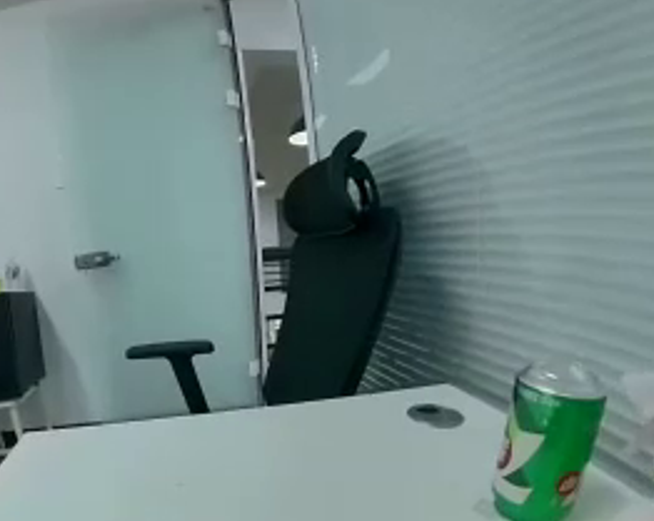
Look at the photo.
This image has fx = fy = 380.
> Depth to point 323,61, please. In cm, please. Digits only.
102.8
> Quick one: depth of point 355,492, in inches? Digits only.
11.2
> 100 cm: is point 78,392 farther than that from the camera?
yes
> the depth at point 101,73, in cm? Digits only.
173.9
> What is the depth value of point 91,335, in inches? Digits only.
65.8
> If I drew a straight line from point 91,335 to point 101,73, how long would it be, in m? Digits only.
1.390
